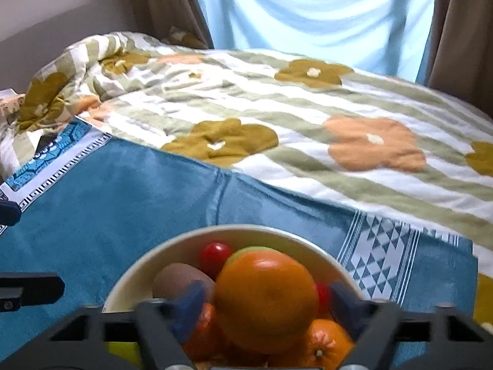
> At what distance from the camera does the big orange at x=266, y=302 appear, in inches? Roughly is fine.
Depth: 5in.
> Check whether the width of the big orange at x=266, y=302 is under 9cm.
yes
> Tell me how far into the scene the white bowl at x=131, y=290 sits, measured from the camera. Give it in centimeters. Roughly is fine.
It's roughly 22cm from the lens.
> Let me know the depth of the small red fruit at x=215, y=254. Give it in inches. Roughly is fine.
Somewhere near 9in.
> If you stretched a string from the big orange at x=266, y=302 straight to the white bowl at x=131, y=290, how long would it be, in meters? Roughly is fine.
The distance is about 0.14m.
